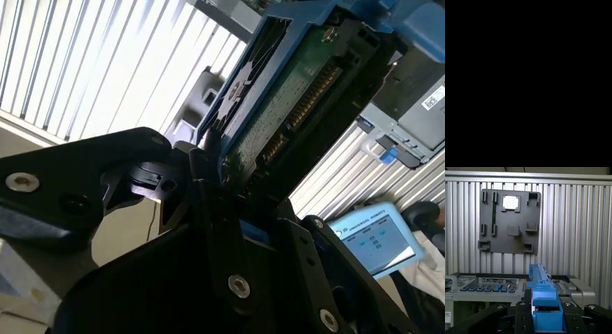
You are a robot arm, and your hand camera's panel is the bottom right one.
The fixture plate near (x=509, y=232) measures 8 inches across.
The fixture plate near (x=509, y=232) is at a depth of 13 inches.
